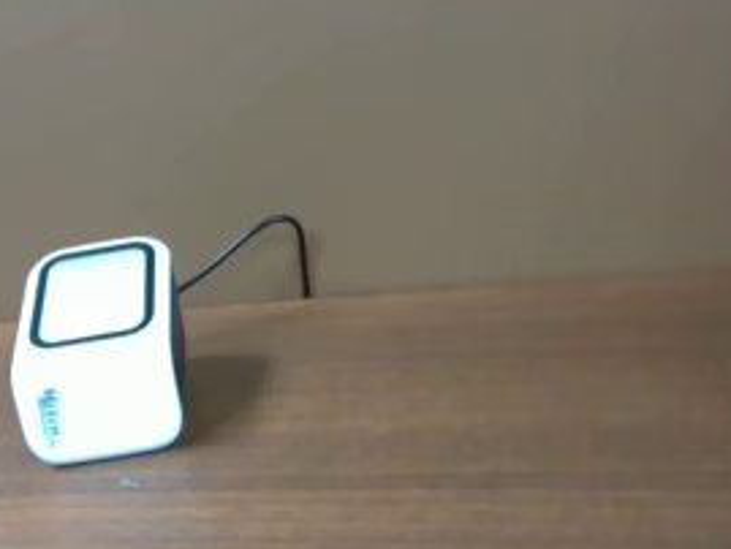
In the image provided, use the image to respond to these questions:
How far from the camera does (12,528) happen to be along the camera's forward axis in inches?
16.94

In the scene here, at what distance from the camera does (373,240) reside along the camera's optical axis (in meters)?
0.624

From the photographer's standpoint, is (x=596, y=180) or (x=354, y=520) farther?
(x=596, y=180)

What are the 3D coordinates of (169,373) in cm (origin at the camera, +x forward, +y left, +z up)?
(46.7, 10.5, -5.3)

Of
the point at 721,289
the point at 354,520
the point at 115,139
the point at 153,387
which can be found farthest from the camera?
the point at 115,139

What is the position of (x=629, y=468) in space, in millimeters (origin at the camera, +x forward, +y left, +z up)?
(415, -123, -91)

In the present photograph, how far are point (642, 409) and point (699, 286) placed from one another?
153 millimetres

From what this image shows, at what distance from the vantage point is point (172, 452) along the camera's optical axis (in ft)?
1.572

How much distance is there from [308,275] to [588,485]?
0.953 feet

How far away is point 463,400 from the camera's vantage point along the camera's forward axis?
1.604 ft

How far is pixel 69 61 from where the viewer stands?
59.2cm

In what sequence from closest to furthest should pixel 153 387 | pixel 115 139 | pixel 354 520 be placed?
pixel 354 520 < pixel 153 387 < pixel 115 139

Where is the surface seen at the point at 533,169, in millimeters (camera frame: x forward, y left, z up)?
(590, -110, 68)

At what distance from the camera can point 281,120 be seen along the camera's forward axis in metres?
0.593

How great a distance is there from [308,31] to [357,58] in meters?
0.035

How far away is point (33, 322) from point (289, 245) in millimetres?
200

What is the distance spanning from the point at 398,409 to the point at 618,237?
0.703 feet

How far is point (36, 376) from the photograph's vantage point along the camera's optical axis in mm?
463

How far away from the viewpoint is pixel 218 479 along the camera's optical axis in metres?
0.448

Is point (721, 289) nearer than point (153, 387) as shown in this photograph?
No

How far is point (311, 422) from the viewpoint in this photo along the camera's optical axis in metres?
0.488

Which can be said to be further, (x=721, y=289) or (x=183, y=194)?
(x=183, y=194)

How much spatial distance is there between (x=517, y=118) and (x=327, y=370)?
7.98 inches
